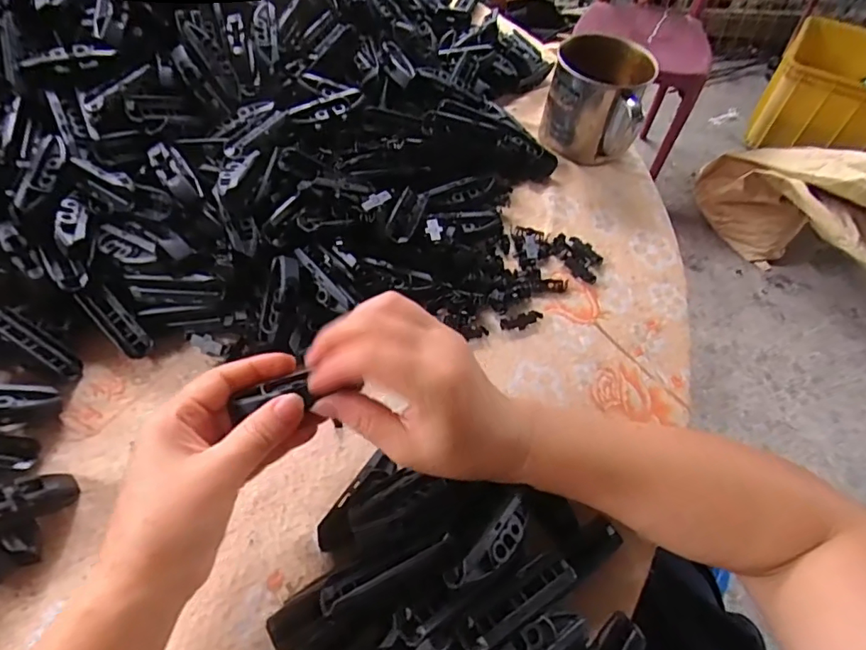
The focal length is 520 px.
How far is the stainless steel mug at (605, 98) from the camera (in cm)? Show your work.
Edge pixels: (614, 36), (582, 165)
True size ≈ 12.8 cm
Apparent size = √((614 − 582)² + (165 − 36)²) = 133 px
Depth = focal length × true size ÷ apparent size = 520 × 12.8 ÷ 133 = 50.0 cm
